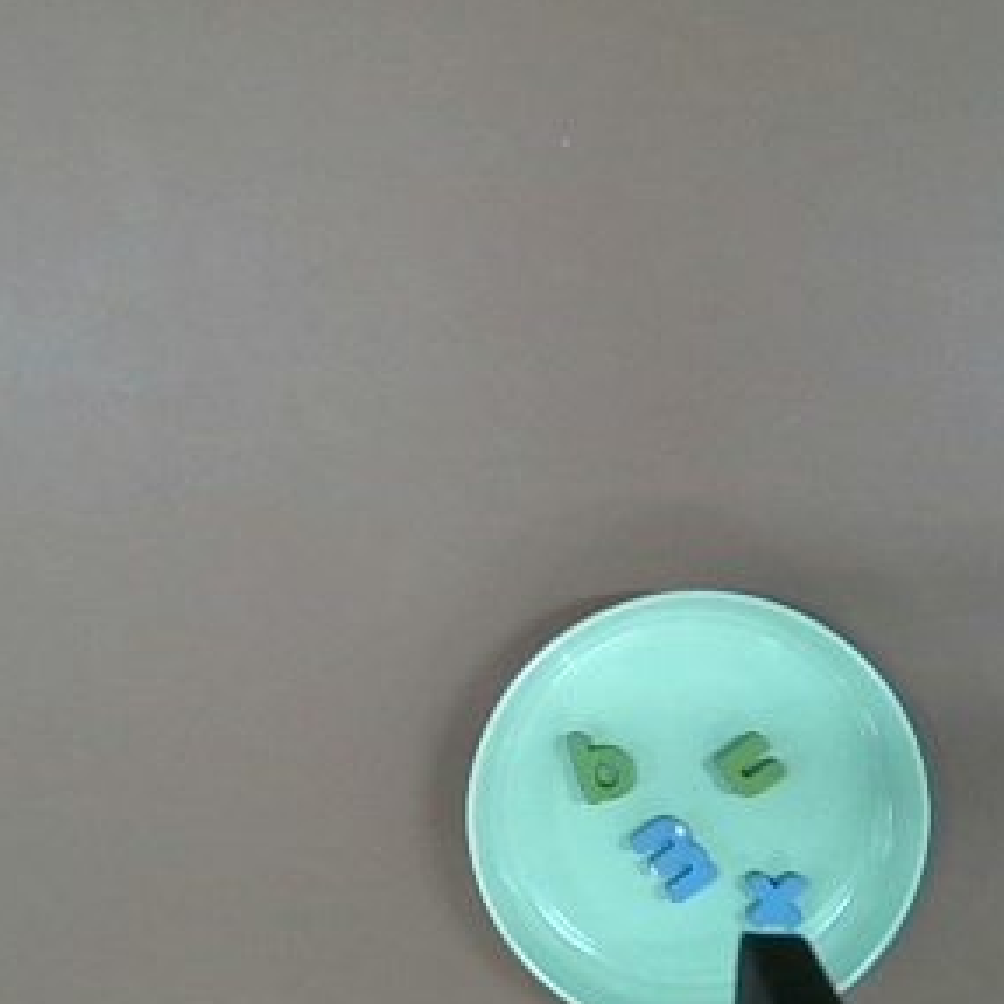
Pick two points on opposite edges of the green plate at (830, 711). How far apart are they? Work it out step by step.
Actual size ≈ 20.1 cm
Opposite edges: (485, 899), (911, 721)
Size in pixels = sqrt((911 - 485)^2 + (899 - 721)^2) = 462 px
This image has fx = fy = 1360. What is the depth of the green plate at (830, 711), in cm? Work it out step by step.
Distance = focal length * actual size / size in pixels = 1360 * 20.1 / 462 = 59.2 cm
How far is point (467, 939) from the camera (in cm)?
62.3
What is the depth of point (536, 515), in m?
0.61
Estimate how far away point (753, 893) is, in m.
0.61
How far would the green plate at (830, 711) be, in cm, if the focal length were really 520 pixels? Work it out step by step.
Distance = focal length * actual size / size in pixels = 520 * 20.1 / 462 = 22.6 cm
